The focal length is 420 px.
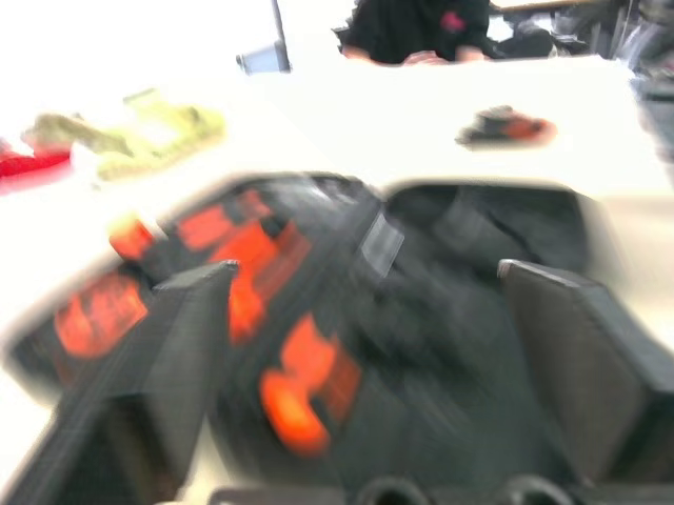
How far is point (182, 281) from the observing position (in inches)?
3.37

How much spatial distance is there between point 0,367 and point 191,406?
0.721ft

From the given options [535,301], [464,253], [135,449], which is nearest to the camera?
[135,449]

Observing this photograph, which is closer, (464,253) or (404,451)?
(404,451)

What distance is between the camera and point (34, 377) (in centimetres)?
21.0

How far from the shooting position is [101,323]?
0.731ft

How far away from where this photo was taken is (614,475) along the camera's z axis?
0.214ft

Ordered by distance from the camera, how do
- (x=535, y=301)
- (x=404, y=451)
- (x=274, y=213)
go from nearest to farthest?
(x=535, y=301) < (x=404, y=451) < (x=274, y=213)

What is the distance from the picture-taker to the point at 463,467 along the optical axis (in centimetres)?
14.1

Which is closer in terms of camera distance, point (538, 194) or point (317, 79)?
point (538, 194)

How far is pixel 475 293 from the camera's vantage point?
0.683 feet

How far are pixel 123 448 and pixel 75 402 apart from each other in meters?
0.01

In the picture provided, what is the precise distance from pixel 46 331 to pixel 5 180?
1.047 feet

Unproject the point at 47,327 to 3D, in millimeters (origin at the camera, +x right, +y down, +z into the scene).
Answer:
(-160, 41, 228)

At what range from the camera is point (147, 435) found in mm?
65

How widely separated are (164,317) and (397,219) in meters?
0.22

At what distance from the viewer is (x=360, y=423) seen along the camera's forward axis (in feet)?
0.52

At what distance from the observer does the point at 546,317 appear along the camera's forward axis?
84 millimetres

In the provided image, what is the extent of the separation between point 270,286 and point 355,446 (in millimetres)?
102

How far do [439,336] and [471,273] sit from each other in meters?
0.05

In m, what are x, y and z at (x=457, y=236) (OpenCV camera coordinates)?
(0.073, -0.011, 0.252)

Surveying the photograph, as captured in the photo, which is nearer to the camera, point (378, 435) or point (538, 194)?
point (378, 435)

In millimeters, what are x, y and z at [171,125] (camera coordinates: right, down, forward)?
(-196, -152, 488)
